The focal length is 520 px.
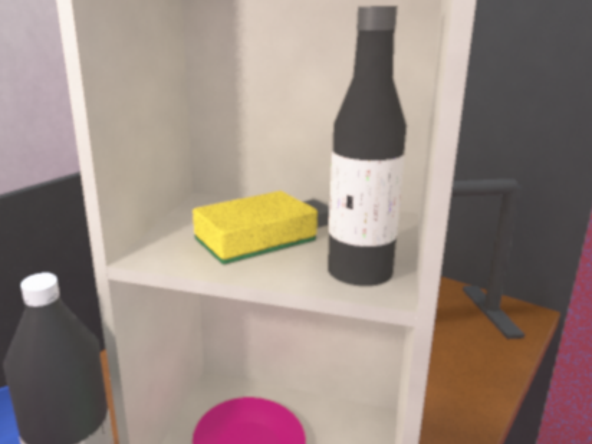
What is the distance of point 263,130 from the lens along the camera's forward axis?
2.056 ft

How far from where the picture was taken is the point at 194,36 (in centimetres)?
59.9

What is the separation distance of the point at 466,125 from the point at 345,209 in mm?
633

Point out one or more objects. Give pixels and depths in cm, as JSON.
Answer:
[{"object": "bottle", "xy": [63, 421], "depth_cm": 46.4}, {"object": "plate", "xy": [252, 437], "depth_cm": 67.9}, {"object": "sponge", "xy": [253, 226], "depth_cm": 49.9}]

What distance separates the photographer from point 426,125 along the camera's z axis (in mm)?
586

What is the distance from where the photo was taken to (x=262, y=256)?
0.52 m

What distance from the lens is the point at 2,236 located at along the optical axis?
2.904 feet

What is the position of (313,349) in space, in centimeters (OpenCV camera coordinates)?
(2.3, 17.8, 73.6)

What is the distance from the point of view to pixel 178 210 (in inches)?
24.50

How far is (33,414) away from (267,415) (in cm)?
33.2

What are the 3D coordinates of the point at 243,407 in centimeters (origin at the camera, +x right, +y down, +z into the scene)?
(-7.3, 25.3, 71.4)

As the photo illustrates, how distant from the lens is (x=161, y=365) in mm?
640

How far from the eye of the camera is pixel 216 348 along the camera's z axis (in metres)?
0.78

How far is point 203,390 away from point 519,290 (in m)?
0.64
